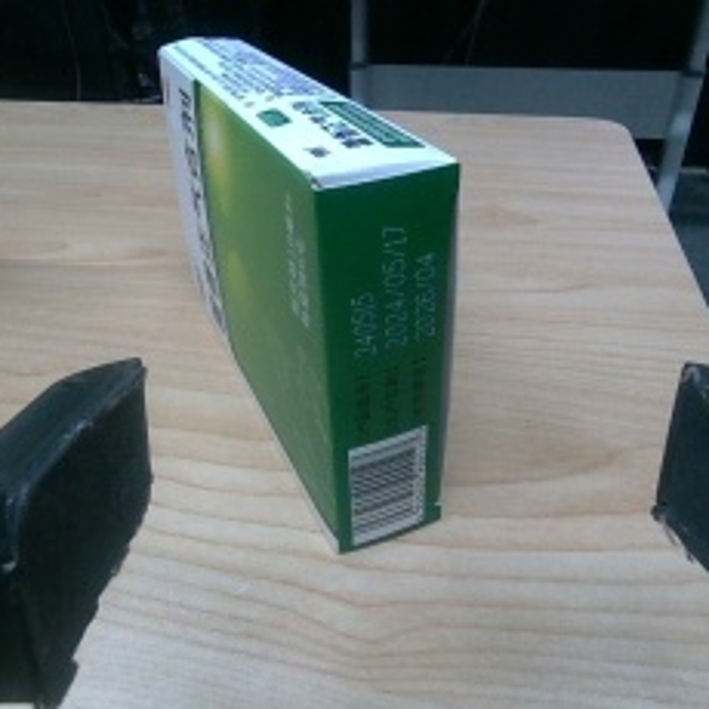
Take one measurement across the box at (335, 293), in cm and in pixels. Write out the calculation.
Actual size ≈ 11.0 cm
Edges: (302, 78), (375, 541)
Size in the image = √((375 - 302)² + (541 - 78)²) = 469 px
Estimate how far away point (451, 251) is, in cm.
12.5
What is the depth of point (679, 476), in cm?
9.2
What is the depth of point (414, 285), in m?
0.125
